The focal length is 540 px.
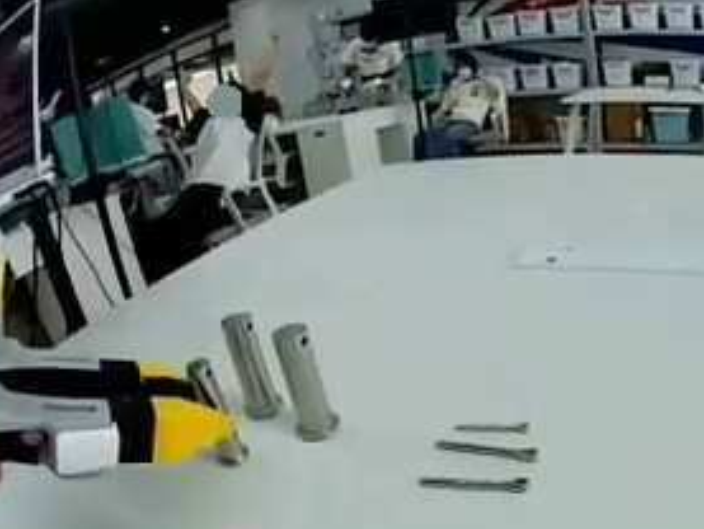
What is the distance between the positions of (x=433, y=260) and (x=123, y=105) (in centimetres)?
150.1

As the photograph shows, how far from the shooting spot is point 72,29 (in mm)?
1540

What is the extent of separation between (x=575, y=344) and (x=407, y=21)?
12.889 feet

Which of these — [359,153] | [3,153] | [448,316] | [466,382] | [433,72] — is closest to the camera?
[466,382]

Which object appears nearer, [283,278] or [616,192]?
[283,278]

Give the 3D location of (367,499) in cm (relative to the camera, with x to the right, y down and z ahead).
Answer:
(0.6, 10.9, 23.5)

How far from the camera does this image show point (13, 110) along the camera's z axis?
590 mm

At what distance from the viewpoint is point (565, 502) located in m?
0.203

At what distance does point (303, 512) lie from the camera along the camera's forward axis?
23.5 cm

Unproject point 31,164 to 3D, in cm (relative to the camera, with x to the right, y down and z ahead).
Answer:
(-40.0, -13.5, 57.8)

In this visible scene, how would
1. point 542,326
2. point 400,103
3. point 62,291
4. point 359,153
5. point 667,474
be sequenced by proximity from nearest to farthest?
1. point 667,474
2. point 542,326
3. point 62,291
4. point 359,153
5. point 400,103

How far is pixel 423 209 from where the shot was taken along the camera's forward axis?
74.2cm

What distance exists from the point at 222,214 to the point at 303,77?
410.7 cm

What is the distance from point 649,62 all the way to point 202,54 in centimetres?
493.5

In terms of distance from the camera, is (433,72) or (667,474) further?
(433,72)

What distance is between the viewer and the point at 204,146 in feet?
8.511

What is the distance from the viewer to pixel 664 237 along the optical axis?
18.82 inches

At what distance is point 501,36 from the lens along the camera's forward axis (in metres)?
4.993

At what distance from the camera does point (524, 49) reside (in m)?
4.937

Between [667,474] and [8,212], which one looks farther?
[8,212]

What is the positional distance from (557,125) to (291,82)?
10.206 ft

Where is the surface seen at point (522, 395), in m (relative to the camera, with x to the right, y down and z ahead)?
(0.096, 0.073, 0.287)

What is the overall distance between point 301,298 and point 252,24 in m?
6.314
